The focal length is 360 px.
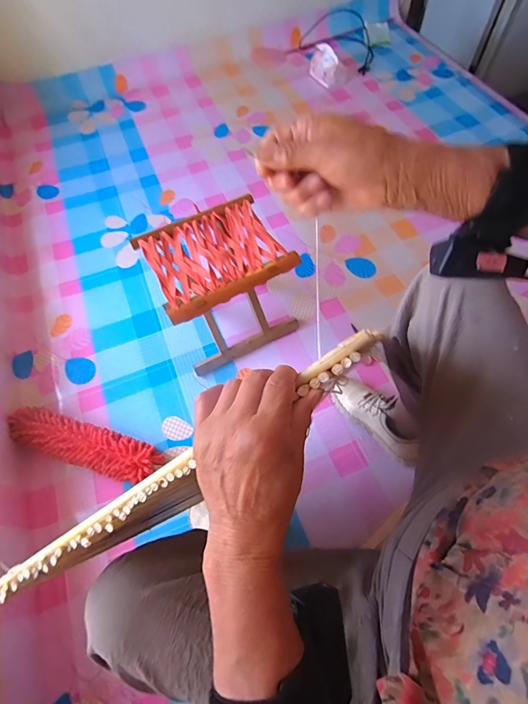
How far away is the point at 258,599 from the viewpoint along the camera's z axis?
218mm

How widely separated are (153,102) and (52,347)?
1.027m

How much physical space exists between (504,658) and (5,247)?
1301 mm

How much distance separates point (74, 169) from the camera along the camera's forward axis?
1.202 metres

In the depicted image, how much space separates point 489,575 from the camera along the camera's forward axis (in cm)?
24.8

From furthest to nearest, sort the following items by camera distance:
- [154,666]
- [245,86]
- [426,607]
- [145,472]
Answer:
[245,86] > [145,472] > [154,666] > [426,607]

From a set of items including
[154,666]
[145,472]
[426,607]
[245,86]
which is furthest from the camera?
[245,86]

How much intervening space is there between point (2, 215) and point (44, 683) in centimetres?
116.0

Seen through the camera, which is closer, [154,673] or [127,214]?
[154,673]

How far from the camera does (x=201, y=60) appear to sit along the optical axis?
4.485 ft

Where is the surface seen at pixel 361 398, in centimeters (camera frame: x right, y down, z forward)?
(20.9, 9.9, 76.9)

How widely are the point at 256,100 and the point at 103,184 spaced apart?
0.646 m

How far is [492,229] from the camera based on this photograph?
0.941ft

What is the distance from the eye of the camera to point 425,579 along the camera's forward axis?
0.897 feet

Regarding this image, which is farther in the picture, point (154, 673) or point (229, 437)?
point (154, 673)

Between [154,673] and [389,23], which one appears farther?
[389,23]

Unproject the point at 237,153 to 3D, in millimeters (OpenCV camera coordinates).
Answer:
(-91, -682, 1242)

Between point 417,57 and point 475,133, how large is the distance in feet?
1.438

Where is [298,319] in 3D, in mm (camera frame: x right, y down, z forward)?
(89, -84, 929)

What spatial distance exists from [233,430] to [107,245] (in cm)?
101.0

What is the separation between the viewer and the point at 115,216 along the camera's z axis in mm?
1114

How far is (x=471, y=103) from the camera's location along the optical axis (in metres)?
1.205

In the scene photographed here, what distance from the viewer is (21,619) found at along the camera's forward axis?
0.600 meters
